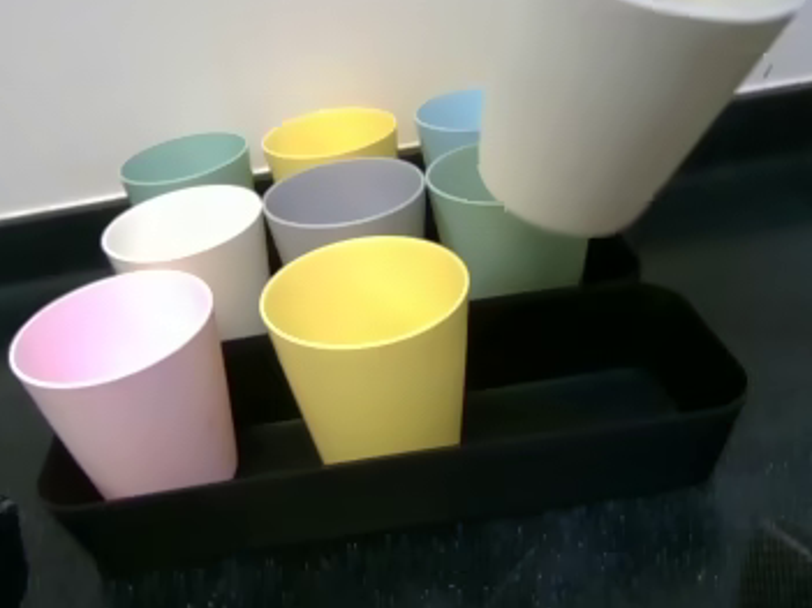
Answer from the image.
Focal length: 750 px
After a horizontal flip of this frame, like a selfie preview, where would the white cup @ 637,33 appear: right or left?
Left.
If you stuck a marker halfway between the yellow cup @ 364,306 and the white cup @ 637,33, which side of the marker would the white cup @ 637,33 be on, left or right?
Right.
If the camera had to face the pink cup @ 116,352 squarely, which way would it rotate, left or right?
Left.
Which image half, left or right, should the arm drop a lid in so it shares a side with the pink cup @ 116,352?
Left.
